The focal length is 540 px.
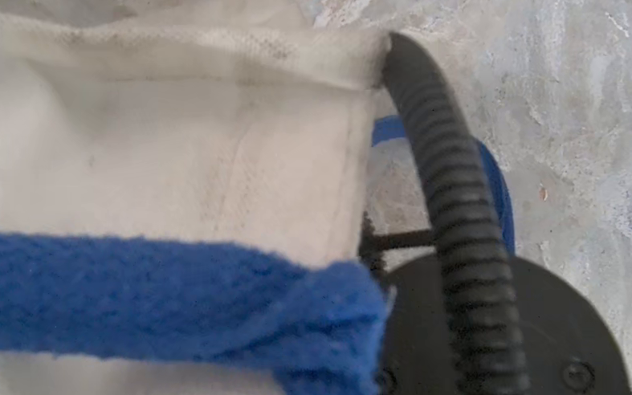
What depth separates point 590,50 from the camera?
441 mm

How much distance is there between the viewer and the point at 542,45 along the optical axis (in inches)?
16.62

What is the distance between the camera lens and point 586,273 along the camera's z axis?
44.0cm

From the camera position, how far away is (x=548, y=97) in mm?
425

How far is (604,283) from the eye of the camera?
0.447 metres

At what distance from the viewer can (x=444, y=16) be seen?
387 mm

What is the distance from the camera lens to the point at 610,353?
12.3cm

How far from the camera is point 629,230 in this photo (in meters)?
0.459

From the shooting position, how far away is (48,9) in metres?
0.282
